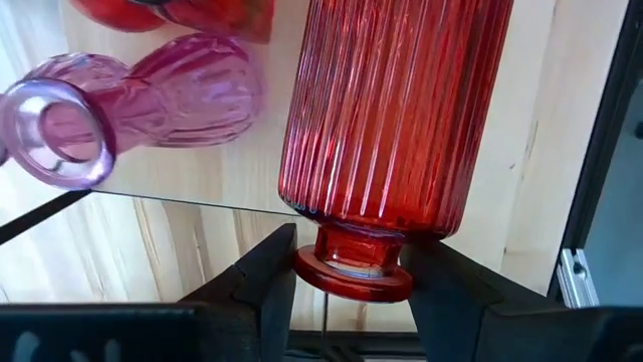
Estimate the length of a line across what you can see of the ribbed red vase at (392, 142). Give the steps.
True size ≈ 5.1 cm
Endpoints: (287, 122), (476, 158)
Apparent size = √((476 - 287)² + (158 - 122)²) = 192 px
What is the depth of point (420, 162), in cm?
7.7
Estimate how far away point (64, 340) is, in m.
0.034
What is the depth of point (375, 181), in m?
0.077
